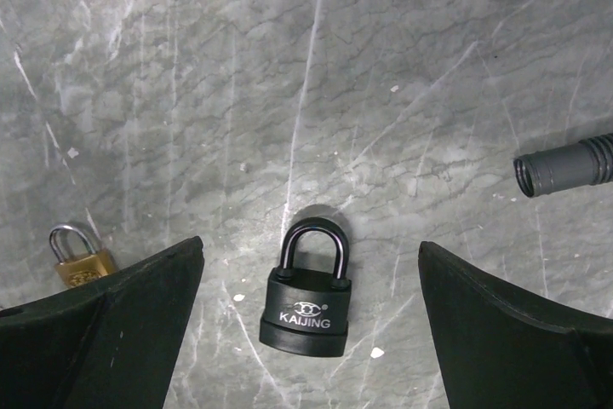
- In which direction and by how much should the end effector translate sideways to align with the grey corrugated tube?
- right by 0.142 m
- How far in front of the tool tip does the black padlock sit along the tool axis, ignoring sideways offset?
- 0.013 m
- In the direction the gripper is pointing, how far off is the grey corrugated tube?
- 0.051 m
